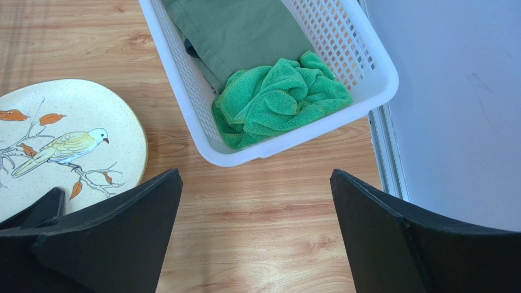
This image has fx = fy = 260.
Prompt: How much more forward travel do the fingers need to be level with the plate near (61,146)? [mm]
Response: approximately 123 millimeters

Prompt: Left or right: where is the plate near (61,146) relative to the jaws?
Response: left

